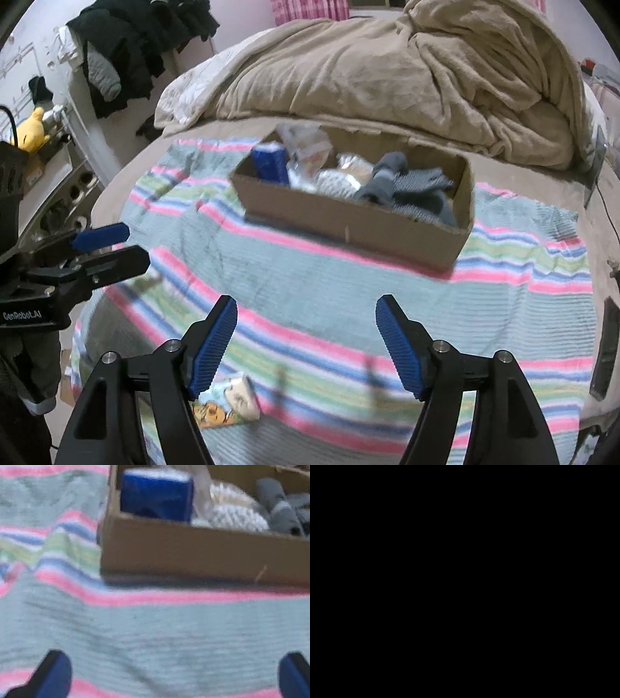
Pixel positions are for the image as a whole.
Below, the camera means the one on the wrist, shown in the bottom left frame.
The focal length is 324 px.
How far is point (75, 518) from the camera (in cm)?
28.9
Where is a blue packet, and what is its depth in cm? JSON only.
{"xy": [156, 494], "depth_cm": 24.6}
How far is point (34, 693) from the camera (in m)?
0.088
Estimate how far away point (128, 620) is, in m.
0.245
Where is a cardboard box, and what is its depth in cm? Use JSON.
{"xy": [222, 554], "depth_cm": 26.5}
